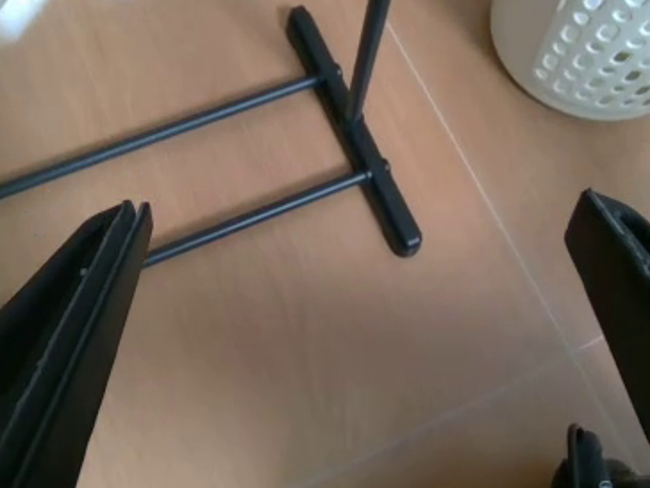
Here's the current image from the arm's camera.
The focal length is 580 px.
Input: Q: distance between the spot at pixel 93,476 and the spot at pixel 272,231 in centimeters?
Output: Approximately 38.2 centimeters.
Input: In this picture, how far from the camera is the spot at pixel 454,469 in centimeters?
Output: Approximately 73.4 centimeters.
Input: Is the spot at pixel 272,231 or is the spot at pixel 93,476 the farther one from the camera?
Output: The spot at pixel 272,231.
Input: Where along the depth axis is the spot at pixel 356,186, counting from the camera in centimeters?
Output: Approximately 83.7 centimeters.
Input: Report the depth value at the spot at pixel 56,36. Measure in centimeters.
Output: Approximately 88.3 centimeters.
